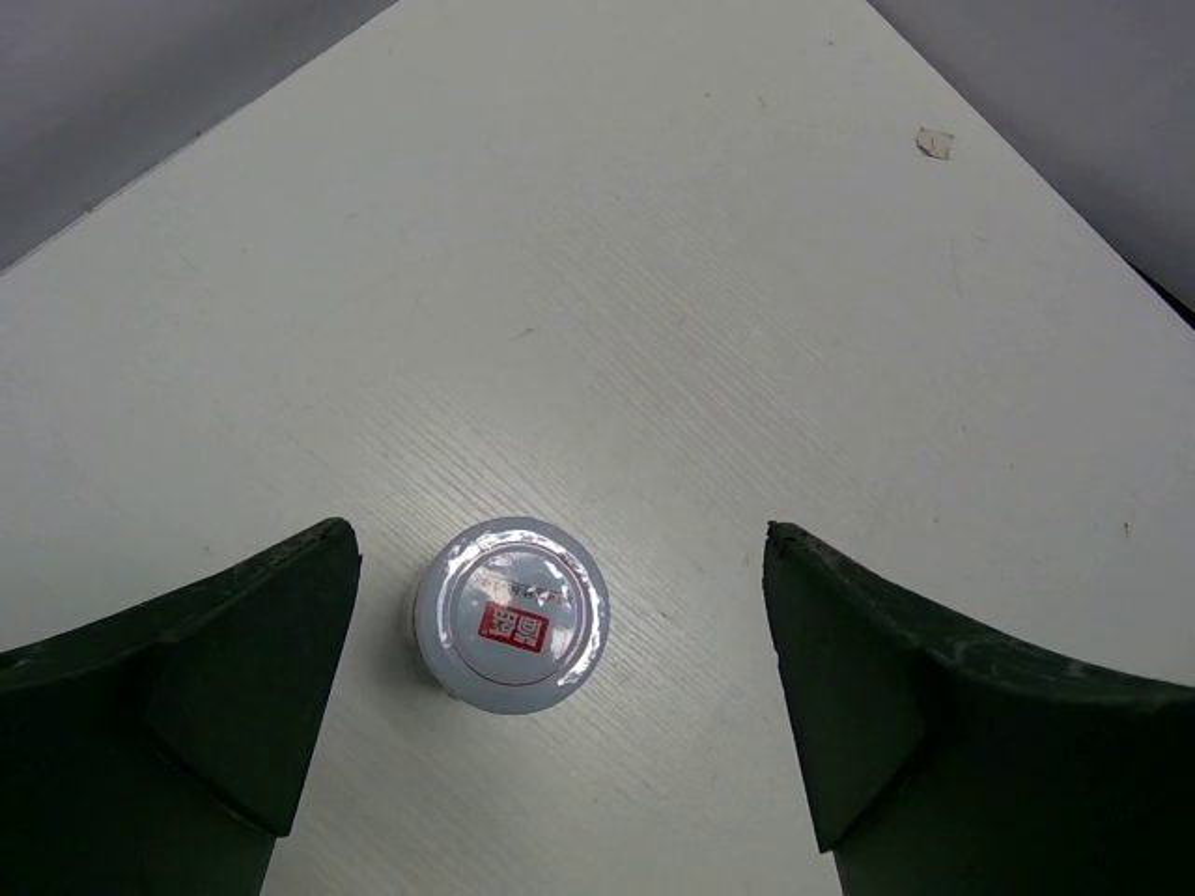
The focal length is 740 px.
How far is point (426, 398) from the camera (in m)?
0.333
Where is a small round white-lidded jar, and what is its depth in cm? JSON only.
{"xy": [512, 602], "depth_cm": 22.8}
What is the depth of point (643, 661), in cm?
33.3
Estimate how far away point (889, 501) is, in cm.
39.3
